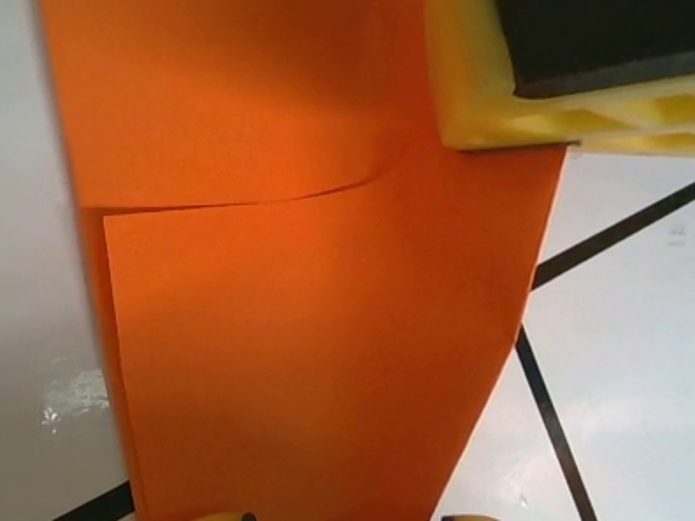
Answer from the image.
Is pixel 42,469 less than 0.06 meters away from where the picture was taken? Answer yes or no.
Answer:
No.
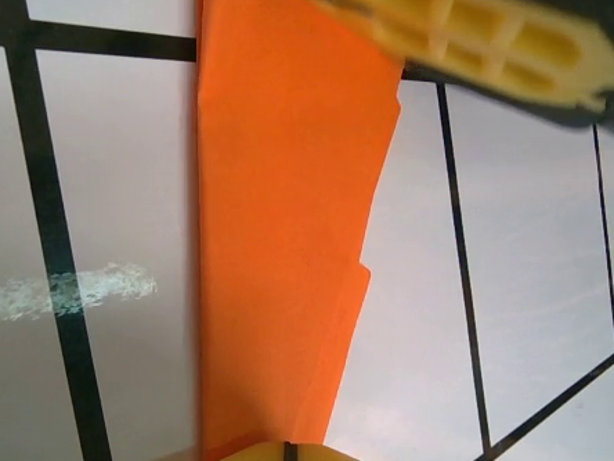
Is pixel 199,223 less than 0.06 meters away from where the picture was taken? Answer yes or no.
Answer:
No.
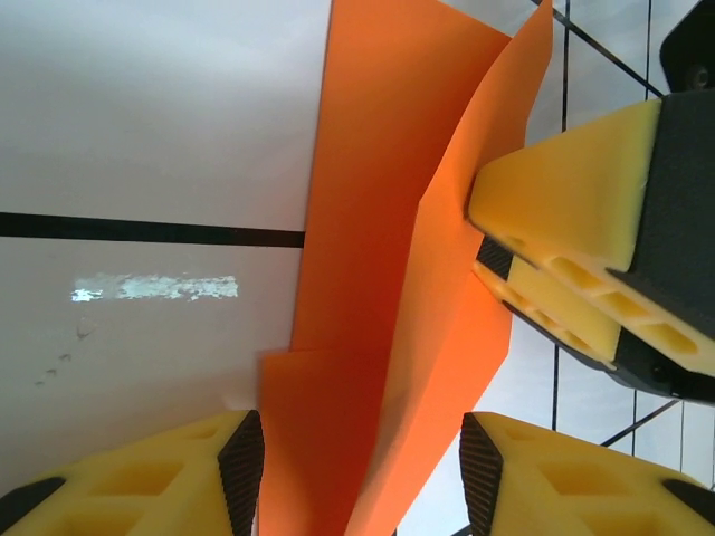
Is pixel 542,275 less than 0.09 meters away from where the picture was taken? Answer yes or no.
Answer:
No.
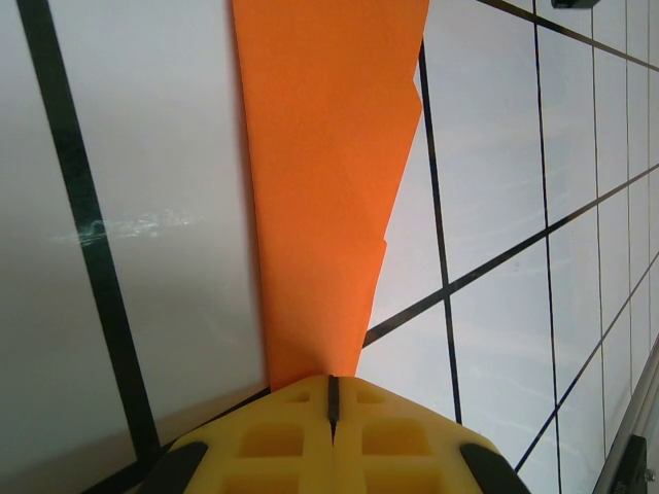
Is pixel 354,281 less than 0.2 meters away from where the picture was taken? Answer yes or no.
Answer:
Yes.
